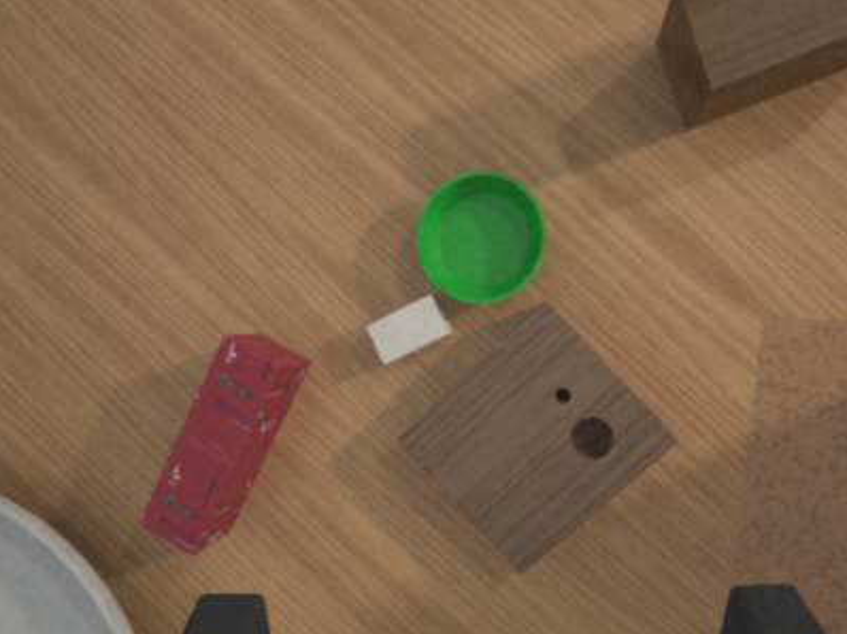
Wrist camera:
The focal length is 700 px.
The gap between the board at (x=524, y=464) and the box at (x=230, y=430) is 0.054 m.
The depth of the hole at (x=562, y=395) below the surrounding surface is 0.010 m.
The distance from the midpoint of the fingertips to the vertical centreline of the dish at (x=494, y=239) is 0.086 m.
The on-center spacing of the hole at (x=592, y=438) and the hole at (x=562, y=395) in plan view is 0.021 m.
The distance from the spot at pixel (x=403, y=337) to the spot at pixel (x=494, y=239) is 0.056 m.
